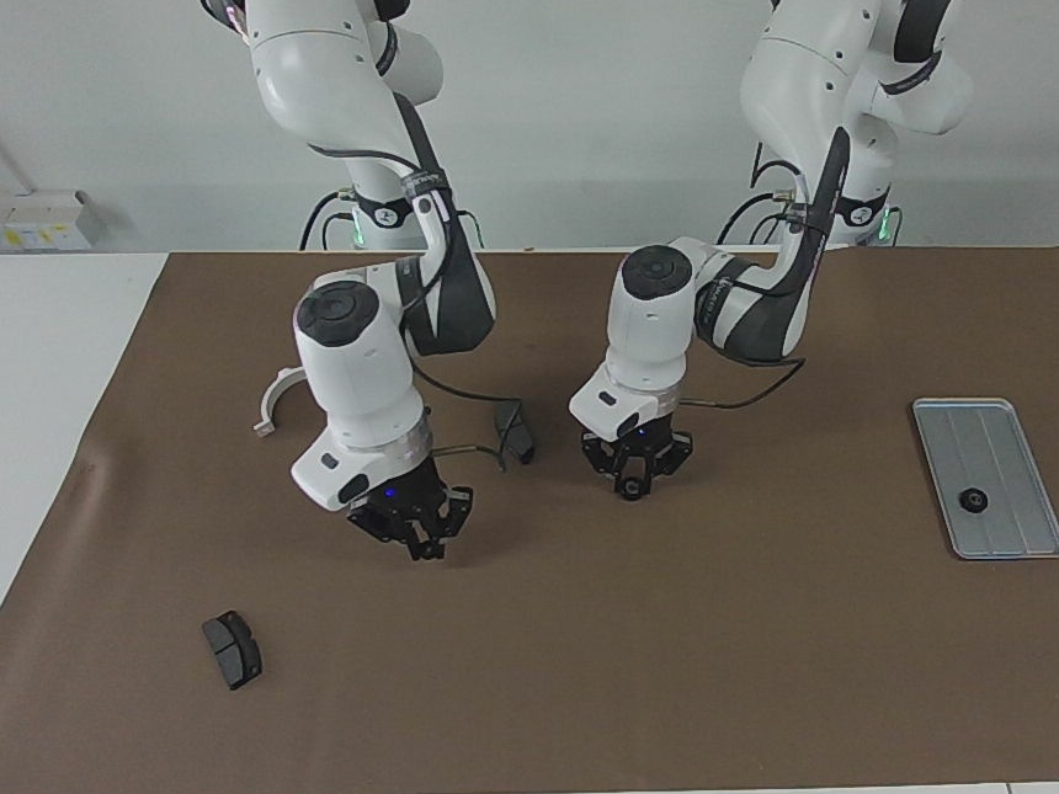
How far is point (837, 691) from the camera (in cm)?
84.2
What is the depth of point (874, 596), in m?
0.910
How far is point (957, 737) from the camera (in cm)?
81.3
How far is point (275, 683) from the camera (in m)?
0.836
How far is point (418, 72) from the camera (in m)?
1.095
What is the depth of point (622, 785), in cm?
78.4
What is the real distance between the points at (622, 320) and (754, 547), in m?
0.368
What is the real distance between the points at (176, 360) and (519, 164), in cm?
98.9
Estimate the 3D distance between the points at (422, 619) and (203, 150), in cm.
143.8
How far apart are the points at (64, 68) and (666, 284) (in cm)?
163.0
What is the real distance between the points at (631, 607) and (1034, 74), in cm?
157.4
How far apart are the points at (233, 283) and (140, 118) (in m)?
0.819
